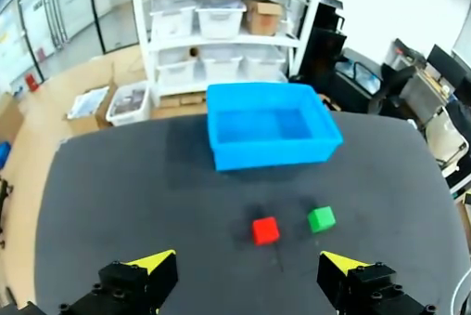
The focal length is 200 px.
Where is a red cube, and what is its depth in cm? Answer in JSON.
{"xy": [267, 233], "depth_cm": 26.4}
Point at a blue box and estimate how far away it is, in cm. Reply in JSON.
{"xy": [262, 124], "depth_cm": 40.2}
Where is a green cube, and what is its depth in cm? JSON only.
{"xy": [320, 218], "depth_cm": 28.4}
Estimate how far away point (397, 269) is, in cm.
27.7
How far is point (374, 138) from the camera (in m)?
0.444
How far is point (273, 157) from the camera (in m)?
0.330
